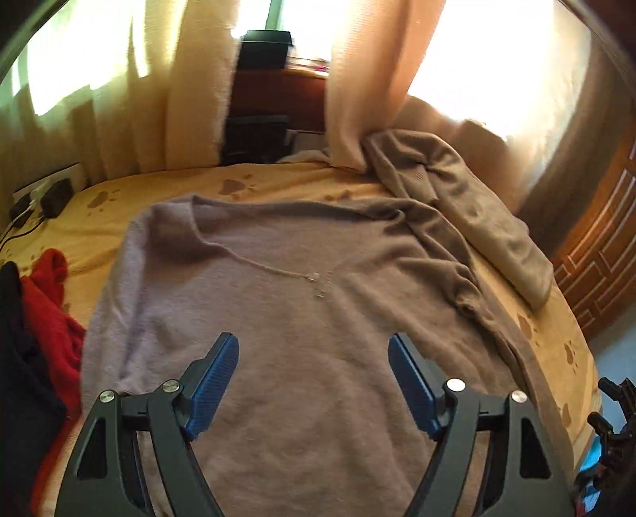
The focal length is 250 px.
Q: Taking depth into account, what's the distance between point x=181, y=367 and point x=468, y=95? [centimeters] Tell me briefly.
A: From point x=181, y=367 to point x=468, y=95 it is 59.9 centimeters.
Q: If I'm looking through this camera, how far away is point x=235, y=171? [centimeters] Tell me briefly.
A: The camera sees point x=235, y=171 at a depth of 33.0 centimeters.
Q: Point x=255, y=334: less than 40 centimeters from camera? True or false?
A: true
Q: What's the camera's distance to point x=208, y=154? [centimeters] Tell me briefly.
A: From where the picture was taken, point x=208, y=154 is about 30.5 centimeters away.
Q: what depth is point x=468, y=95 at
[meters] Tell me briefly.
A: Point x=468, y=95 sits 0.311 meters from the camera.
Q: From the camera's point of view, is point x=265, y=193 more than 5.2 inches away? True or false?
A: true
